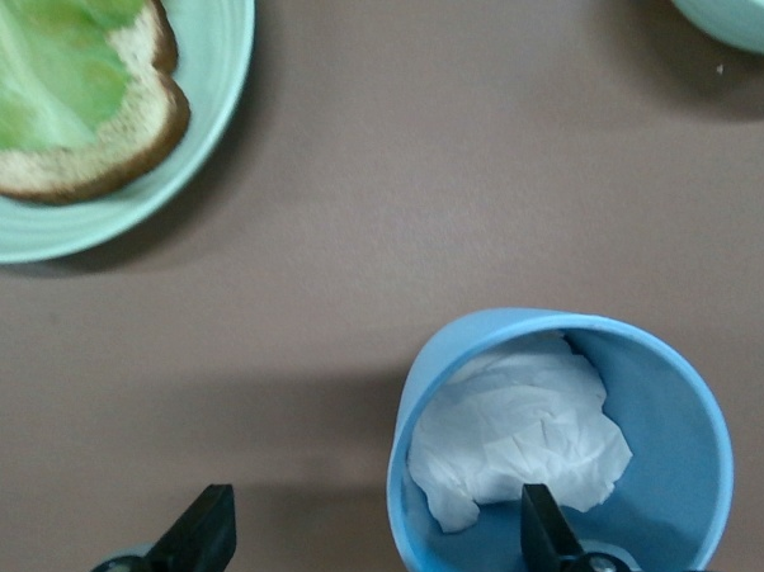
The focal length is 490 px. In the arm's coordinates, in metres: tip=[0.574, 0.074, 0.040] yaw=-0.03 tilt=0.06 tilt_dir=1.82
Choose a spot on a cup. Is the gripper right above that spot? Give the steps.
Cup: pixel (664, 514)
Going straight down, the gripper lands at: (388, 450)
Gap right in the picture ≈ 0.088 m
Gap up in the picture ≈ -0.001 m
Picture right, in the arm's axes = (cos(yaw), sin(yaw)) = (cos(-0.03), sin(-0.03)) = (1.000, -0.030)
Picture up, in the arm's axes = (-sin(yaw), cos(yaw)) = (0.030, 1.000)
Move = gap right × picture right + gap up × picture up = 0.088 × (1.000, -0.030) + (-0.001) × (0.030, 1.000) = (0.088, -0.004) m
Goal = tip + move = (0.574, 0.074) + (0.088, -0.004) = (0.662, 0.070) m
Distance to move = √(0.088² + (-0.004)²) = 0.088 m
Lined up (within 0.02 m)? 0.088 ≥ 0.02, so no
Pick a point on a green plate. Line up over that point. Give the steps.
Green plate: pixel (212, 31)
Going straight down, the gripper lands at: (388, 450)
Gap right in the picture ≈ -0.072 m
Gap up in the picture ≈ 0.182 m
Picture right, in the arm's axes = (cos(yaw), sin(yaw)) = (cos(-0.03), sin(-0.03)) = (1.000, -0.030)
Picture up, in the arm's axes = (-sin(yaw), cos(yaw)) = (0.030, 1.000)
Move = gap right × picture right + gap up × picture up = -0.072 × (1.000, -0.030) + 0.182 × (0.030, 1.000) = (-0.067, 0.184) m
Goal = tip + move = (0.574, 0.074) + (-0.067, 0.184) = (0.507, 0.258) m
Distance to move = √((-0.067)² + 0.184²) = 0.196 m
Lined up already (within 0.02 m)? 0.196 ≥ 0.02, so no
